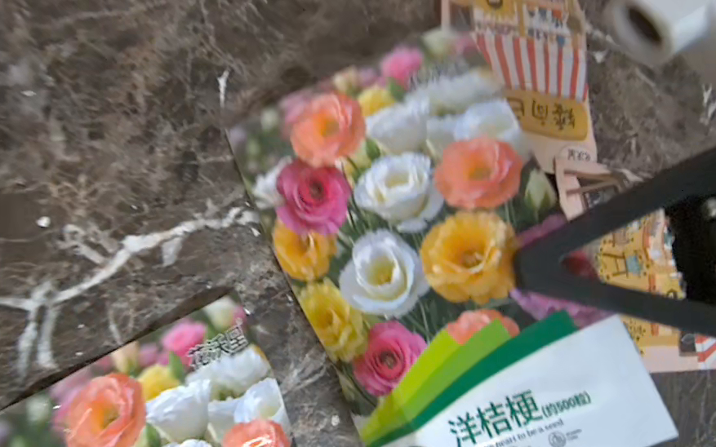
distance the spot at x=42, y=418 and the spot at x=616, y=14
Report lengths in millimetres.
approximately 277 mm
distance the spot at x=393, y=372 and the spot at x=55, y=280
Report lengths in millimetres.
approximately 145 mm
distance the spot at x=229, y=239 and the spot at x=368, y=329
Report lengths in millimetres.
approximately 70 mm
Tell me if the spot at x=393, y=372 is nearer to the camera than 110 mm.
no
The spot at x=444, y=65 — depth, in millimetres?
approximately 267 mm
Please determine whether the spot at x=42, y=418 is closer to the camera than the spot at x=229, y=239.
yes
Which one is more distant from the lens: the spot at x=368, y=329 or the spot at x=55, y=280?
the spot at x=368, y=329
How far is the spot at x=616, y=14 from where the picture was taken, in millimetres?
approximately 260 mm
